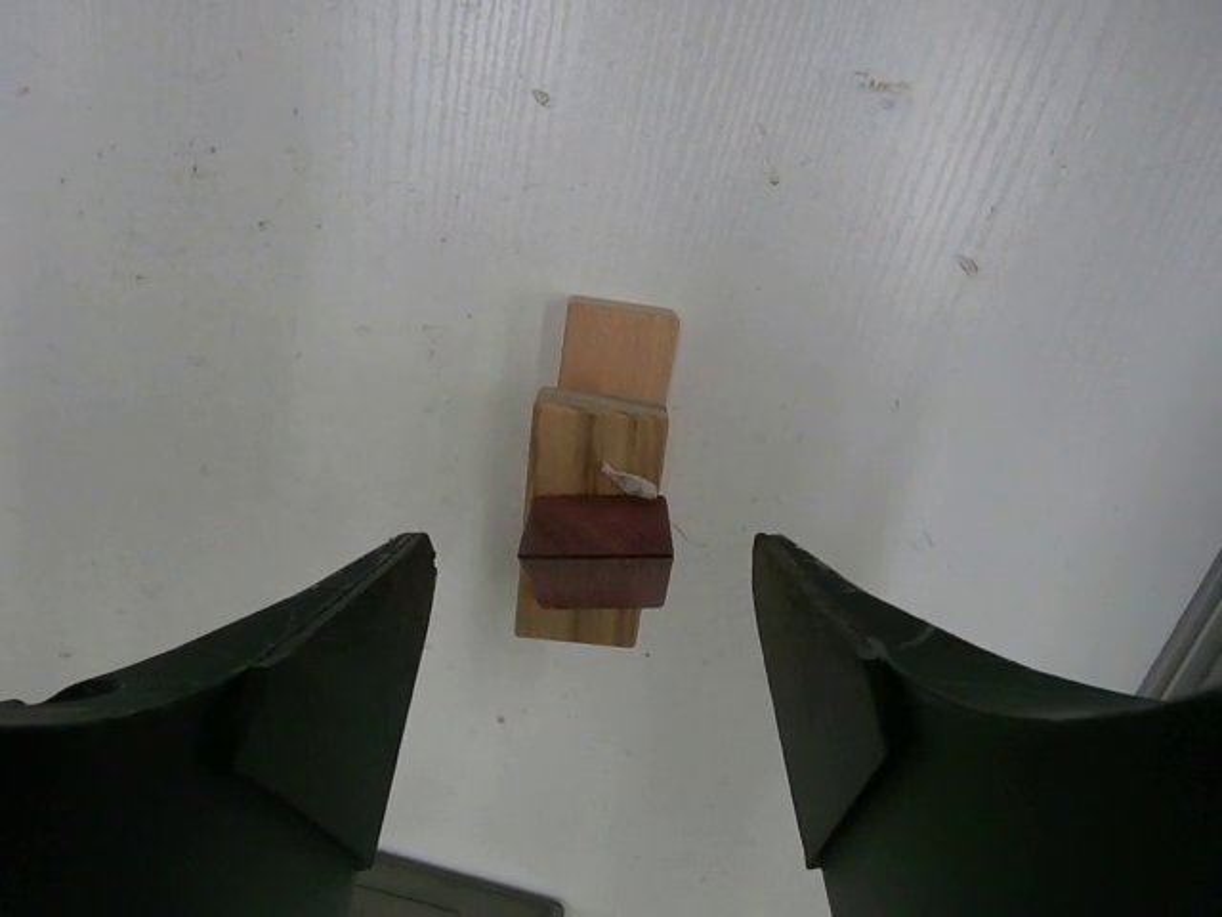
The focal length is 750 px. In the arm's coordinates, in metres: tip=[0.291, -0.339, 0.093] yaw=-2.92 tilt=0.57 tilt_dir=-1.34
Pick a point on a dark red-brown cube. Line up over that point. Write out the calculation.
Dark red-brown cube: at (596, 553)
Going straight down, the gripper lands at: (587, 550)
Offset right in the image: about 0.002 m
Offset up in the image: about 0.000 m
Image right, in the arm's axes = (cos(yaw), sin(yaw)) = (cos(-2.92), sin(-2.92)) = (-0.976, -0.220)
Image up, in the arm's axes = (-sin(yaw), cos(yaw)) = (0.220, -0.976)
Move = offset right * image right + offset up * image up = 0.002 * (-0.976, -0.220) + 0.000 * (0.220, -0.976) = (-0.002, 0.000) m
Goal = tip + move = (0.291, -0.339) + (-0.002, 0.000) = (0.289, -0.339) m
Distance to move = sqrt((-0.002)^2 + 0.000^2) = 0.002 m
Lined up to begin with (within 0.02 m)? 0.002 < 0.02, so yes
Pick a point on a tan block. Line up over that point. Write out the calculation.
Tan block: at (596, 444)
Going straight down, the gripper lands at: (587, 550)
Offset right in the image: about 0.002 m
Offset up in the image: about 0.017 m
Image right, in the arm's axes = (cos(yaw), sin(yaw)) = (cos(-2.92), sin(-2.92)) = (-0.976, -0.220)
Image up, in the arm's axes = (-sin(yaw), cos(yaw)) = (0.220, -0.976)
Move = offset right * image right + offset up * image up = 0.002 * (-0.976, -0.220) + 0.017 * (0.220, -0.976) = (0.002, -0.017) m
Goal = tip + move = (0.291, -0.339) + (0.002, -0.017) = (0.293, -0.356) m
Distance to move = sqrt(0.002^2 + (-0.017)^2) = 0.017 m
Lined up to begin with (within 0.02 m)? 0.017 < 0.02, so yes
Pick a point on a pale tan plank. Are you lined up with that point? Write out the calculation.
Pale tan plank: at (621, 348)
Going straight down, the gripper lands at: (587, 550)
Offset right in the image: about 0.007 m
Offset up in the image: about 0.030 m
Image right, in the arm's axes = (cos(yaw), sin(yaw)) = (cos(-2.92), sin(-2.92)) = (-0.976, -0.220)
Image up, in the arm's axes = (-sin(yaw), cos(yaw)) = (0.220, -0.976)
Move = offset right * image right + offset up * image up = 0.007 * (-0.976, -0.220) + 0.030 * (0.220, -0.976) = (0.000, -0.031) m
Goal = tip + move = (0.291, -0.339) + (0.000, -0.031) = (0.291, -0.370) m
Distance to move = sqrt(0.000^2 + (-0.031)^2) = 0.031 m
Lined up (within 0.02 m)? 0.031 >= 0.02, so no
